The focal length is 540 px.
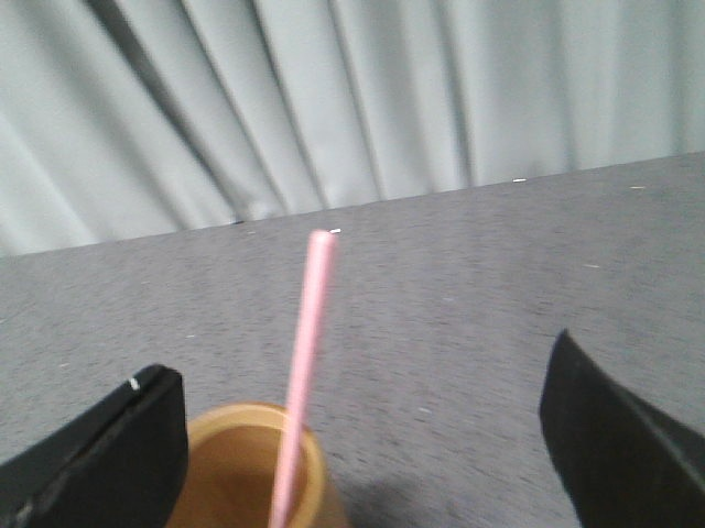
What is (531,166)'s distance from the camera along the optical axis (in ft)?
2.020

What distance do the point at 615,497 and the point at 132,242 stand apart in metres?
0.703

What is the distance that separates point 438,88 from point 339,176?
0.148m

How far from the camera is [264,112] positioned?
1.944 feet

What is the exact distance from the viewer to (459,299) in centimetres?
48.9

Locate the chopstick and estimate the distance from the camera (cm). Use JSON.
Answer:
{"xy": [303, 364], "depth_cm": 24.2}

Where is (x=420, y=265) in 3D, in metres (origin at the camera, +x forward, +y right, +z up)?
(0.542, 0.072, -0.014)

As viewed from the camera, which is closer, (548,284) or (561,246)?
(548,284)

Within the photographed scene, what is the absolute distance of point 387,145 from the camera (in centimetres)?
60.5

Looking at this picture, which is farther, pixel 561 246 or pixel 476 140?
pixel 476 140

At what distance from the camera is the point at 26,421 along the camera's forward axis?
1.573ft

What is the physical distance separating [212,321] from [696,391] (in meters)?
0.409

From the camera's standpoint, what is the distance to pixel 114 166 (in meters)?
0.649

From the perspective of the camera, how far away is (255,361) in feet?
1.574

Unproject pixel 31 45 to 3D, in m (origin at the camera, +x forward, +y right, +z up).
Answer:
(0.568, -0.330, 0.214)

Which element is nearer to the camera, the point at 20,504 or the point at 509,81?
the point at 20,504

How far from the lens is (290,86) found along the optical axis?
1.890 feet

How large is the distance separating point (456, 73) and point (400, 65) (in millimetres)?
60
